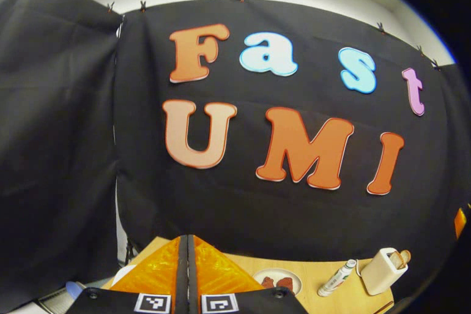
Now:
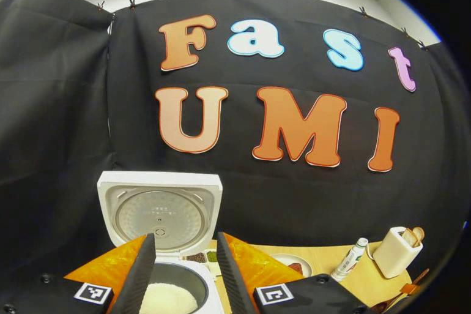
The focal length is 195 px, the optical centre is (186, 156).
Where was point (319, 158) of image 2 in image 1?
[321, 180]
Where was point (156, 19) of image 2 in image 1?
[167, 25]
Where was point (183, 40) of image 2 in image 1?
[194, 50]
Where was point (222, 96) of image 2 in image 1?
[231, 114]
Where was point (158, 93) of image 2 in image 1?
[166, 105]
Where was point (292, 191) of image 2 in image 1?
[291, 210]
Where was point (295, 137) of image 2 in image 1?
[299, 159]
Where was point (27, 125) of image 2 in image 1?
[31, 135]
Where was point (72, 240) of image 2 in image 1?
[74, 245]
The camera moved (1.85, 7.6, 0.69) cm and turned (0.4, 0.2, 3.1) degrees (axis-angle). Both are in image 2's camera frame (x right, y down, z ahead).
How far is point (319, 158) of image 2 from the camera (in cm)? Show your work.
Match in image 1: (321, 180)
Lens distortion: too large to triangulate
Depth ≈ 63.2 cm
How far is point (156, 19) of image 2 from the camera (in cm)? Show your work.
Match in image 1: (167, 25)
Lens distortion: too large to triangulate
Depth ≈ 78.8 cm
